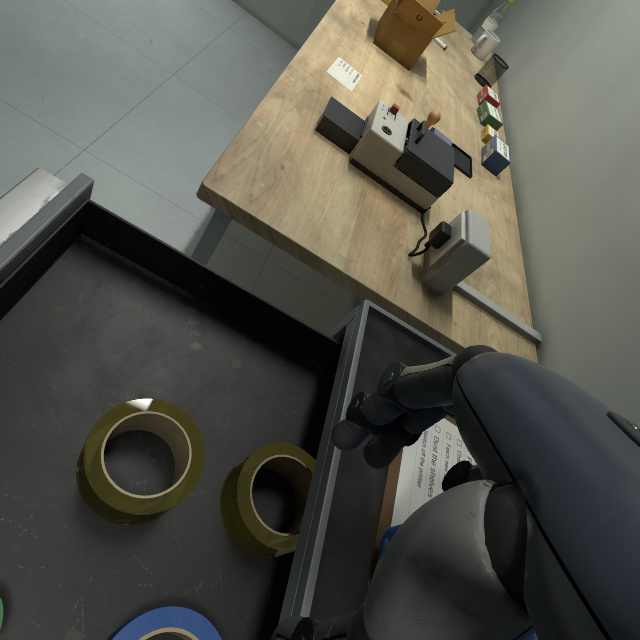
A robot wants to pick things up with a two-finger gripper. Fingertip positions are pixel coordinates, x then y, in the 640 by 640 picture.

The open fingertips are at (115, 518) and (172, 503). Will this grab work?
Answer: No

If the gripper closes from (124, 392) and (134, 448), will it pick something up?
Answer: Yes

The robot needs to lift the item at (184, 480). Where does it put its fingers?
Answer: [[85, 421], [119, 446]]

